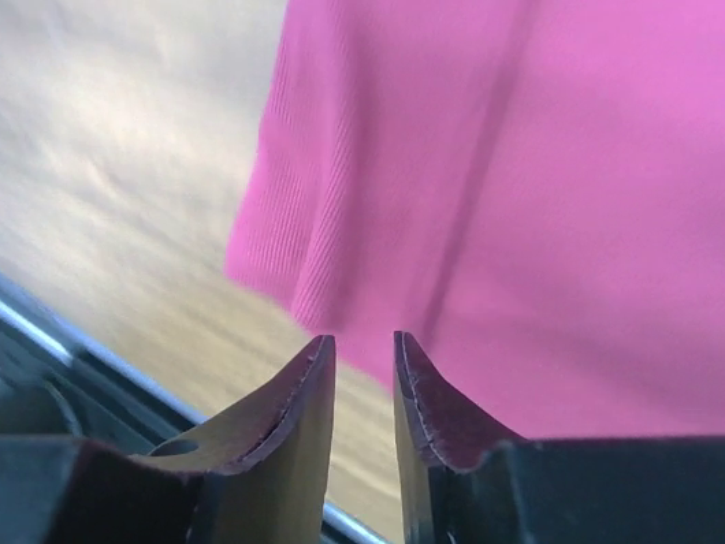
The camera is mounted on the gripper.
[request] Which sits in front relative to the camera, the surface at (193, 62) or the metal rail at (44, 331)?
[reply] the surface at (193, 62)
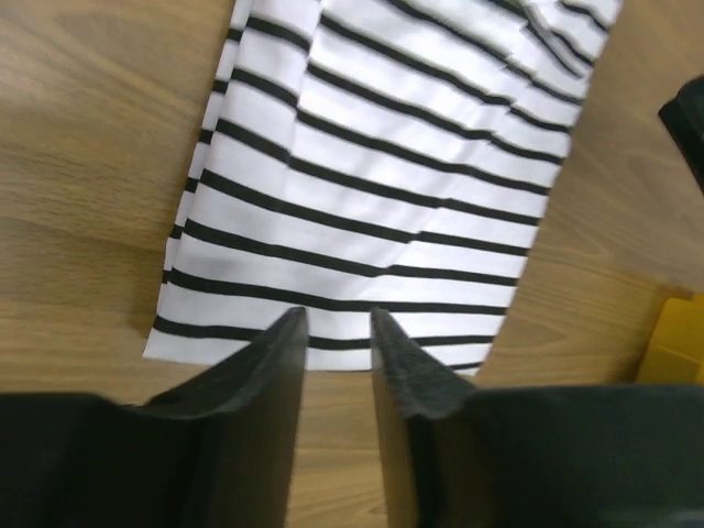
[request] Which sits in front relative to the camera, the bin at (672, 342) or the surface at (603, 189)?
[reply] the surface at (603, 189)
